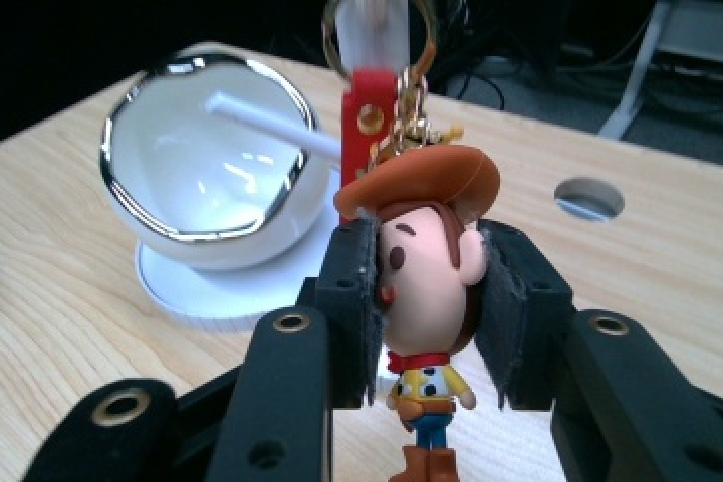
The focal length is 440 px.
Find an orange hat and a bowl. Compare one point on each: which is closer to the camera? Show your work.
Orange hat: at (444, 173), depth ≈ 9.8 cm
Bowl: at (215, 187), depth ≈ 31.3 cm
Depths: 9.8 < 31.3
Answer: orange hat
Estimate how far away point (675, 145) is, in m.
1.394
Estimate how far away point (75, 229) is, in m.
0.353
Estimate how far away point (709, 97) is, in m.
1.568
